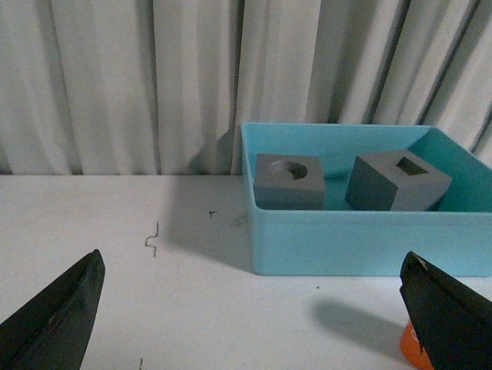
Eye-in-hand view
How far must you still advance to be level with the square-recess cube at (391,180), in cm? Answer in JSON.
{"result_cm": 32.2}
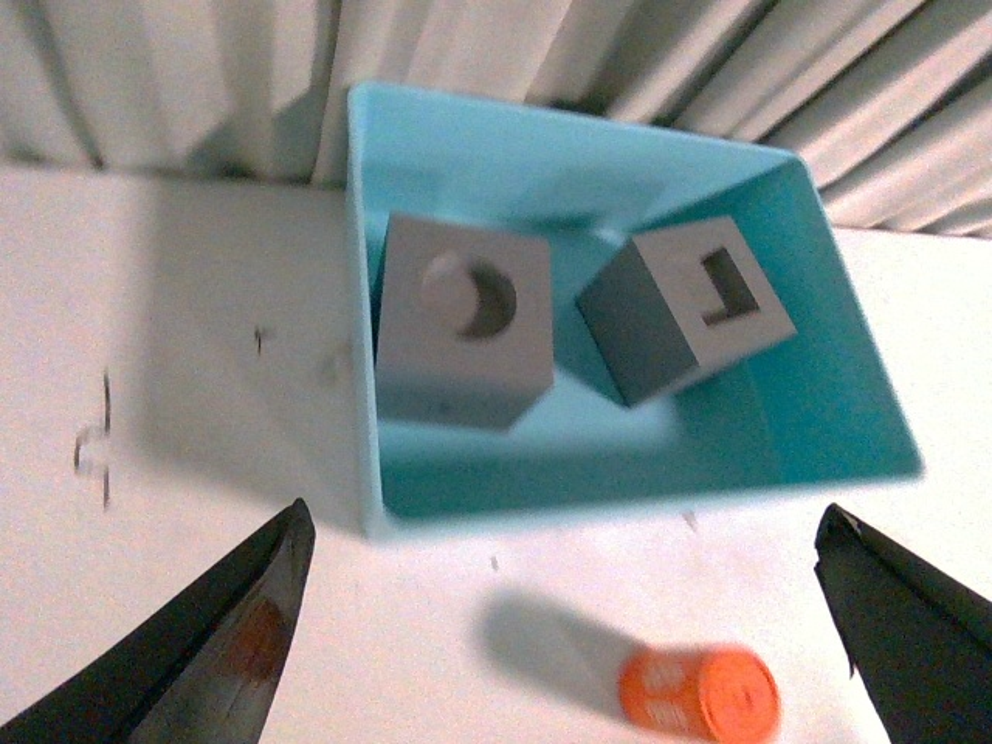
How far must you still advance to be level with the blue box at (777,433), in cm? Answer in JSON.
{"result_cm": 27.0}
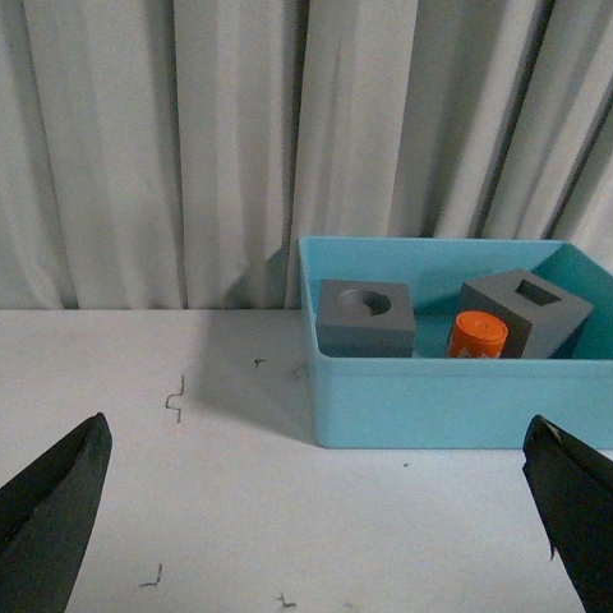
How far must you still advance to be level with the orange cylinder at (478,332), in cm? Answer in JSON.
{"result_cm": 30.9}
